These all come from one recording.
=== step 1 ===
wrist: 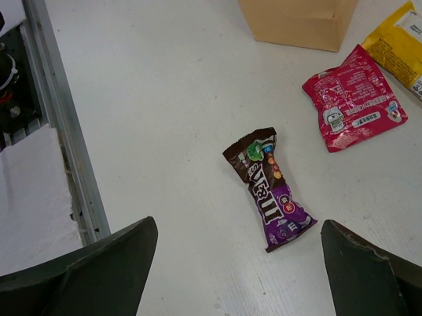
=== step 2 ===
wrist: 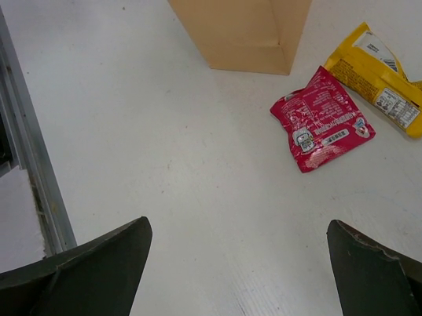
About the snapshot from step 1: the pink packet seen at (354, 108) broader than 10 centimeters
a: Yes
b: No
b: No
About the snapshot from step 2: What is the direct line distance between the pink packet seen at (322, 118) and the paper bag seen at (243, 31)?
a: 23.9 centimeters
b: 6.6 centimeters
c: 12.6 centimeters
c: 12.6 centimeters
